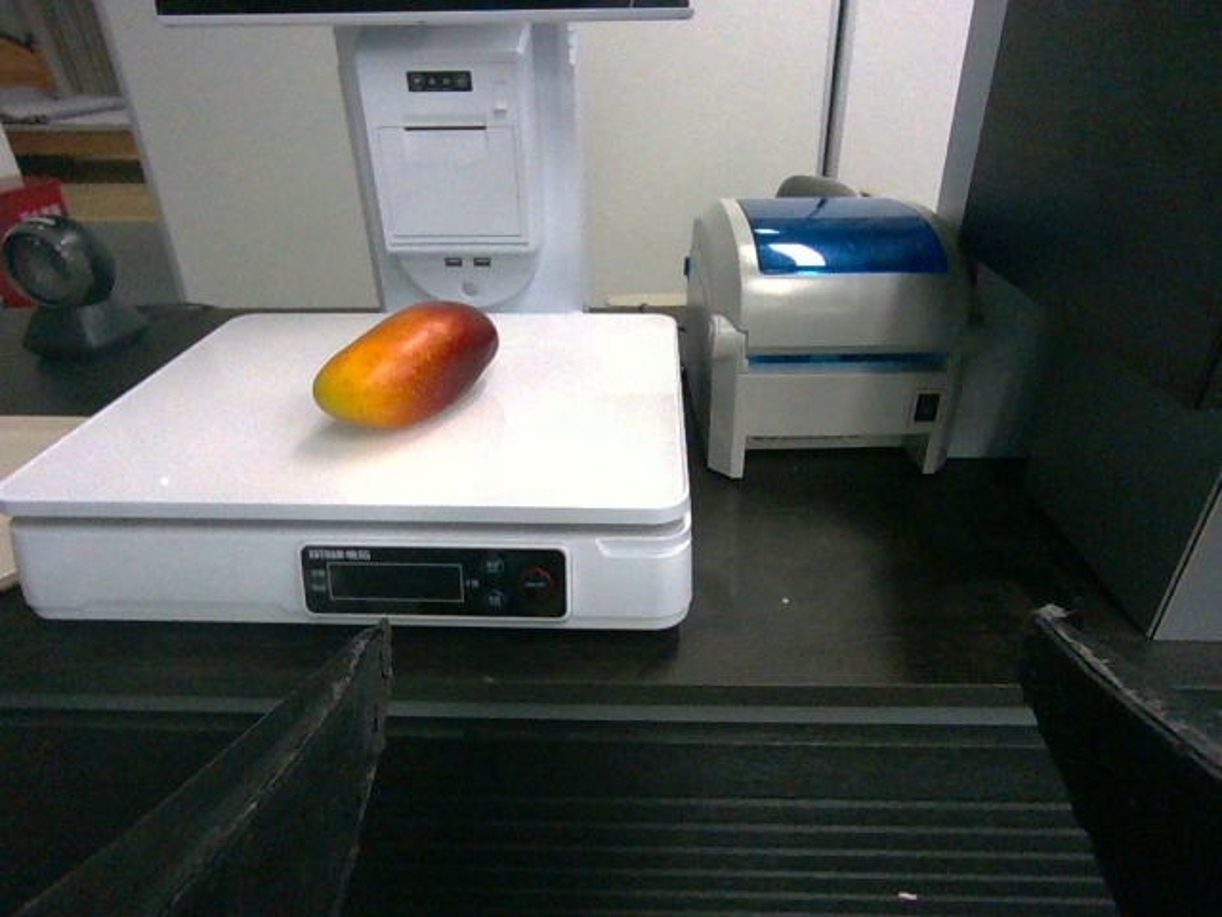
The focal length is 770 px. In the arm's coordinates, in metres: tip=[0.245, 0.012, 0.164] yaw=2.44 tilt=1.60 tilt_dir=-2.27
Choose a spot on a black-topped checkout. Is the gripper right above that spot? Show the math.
Black-topped checkout: pixel (816, 746)
Spot straight below the gripper: below the picture
Offset right in the picture ≈ 0.089 m
Offset up in the picture ≈ 0.210 m
Picture right, in the arm's axes = (cos(yaw), sin(yaw)) = (cos(2.44), sin(2.44)) = (-0.764, 0.645)
Picture up, in the arm's axes = (-sin(yaw), cos(yaw)) = (-0.645, -0.764)
Move = offset right × picture right + offset up × picture up = 0.089 × (-0.764, 0.645) + 0.210 × (-0.645, -0.764) = (-0.203, -0.103) m
Goal = tip + move = (0.245, 0.012) + (-0.203, -0.103) = (0.042, -0.091) m
Distance to move = √((-0.203)² + (-0.103)²) = 0.228 m
Lined up (within 0.02 m)? 0.228 ≥ 0.02, so no
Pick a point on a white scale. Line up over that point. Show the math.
White scale: pixel (117, 526)
Spot straight below the gripper: below the picture
Offset right in the picture ≈ -0.267 m
Offset up in the picture ≈ 0.245 m
Picture right, in the arm's axes = (cos(yaw), sin(yaw)) = (cos(2.44), sin(2.44)) = (-0.764, 0.645)
Picture up, in the arm's axes = (-sin(yaw), cos(yaw)) = (-0.645, -0.764)
Move = offset right × picture right + offset up × picture up = -0.267 × (-0.764, 0.645) + 0.245 × (-0.645, -0.764) = (0.046, -0.359) m
Goal = tip + move = (0.245, 0.012) + (0.046, -0.359) = (0.291, -0.347) m
Distance to move = √(0.046² + (-0.359)²) = 0.362 m
Lined up before the move (within 0.02 m)? 0.362 ≥ 0.02, so no
